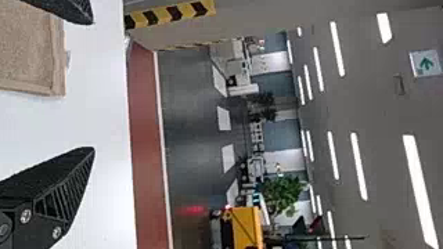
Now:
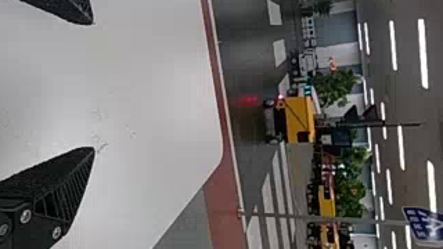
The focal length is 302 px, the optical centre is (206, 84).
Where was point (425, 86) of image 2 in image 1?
[364, 197]
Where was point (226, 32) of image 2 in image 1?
[175, 137]
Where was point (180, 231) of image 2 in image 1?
out of view
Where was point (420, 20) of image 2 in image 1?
[353, 133]
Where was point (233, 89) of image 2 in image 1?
[178, 199]
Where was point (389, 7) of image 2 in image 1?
[326, 120]
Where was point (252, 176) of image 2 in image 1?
out of view
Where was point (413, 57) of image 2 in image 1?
[351, 167]
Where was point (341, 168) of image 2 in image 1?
out of view
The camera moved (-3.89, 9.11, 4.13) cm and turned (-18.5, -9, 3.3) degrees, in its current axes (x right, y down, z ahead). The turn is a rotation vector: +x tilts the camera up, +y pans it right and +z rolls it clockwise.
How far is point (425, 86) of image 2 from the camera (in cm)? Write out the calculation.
Match in image 1: (364, 197)
Lens distortion: small
With the camera's turn undone = (364, 197) rotated by (18.5, 9, -3.3) degrees = (422, 90)
Shift in y = 90 − 86 = 4 px, too small to triangulate
Estimated depth ≈ 537.9 cm
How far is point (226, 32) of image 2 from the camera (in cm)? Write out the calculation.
Match in image 1: (175, 137)
Lens distortion: small
With the camera's turn undone = (175, 137) rotated by (18.5, 9, -3.3) degrees = (223, 39)
Shift in y = 39 − 32 = 7 px, too small to triangulate
Estimated depth ≈ 347.5 cm
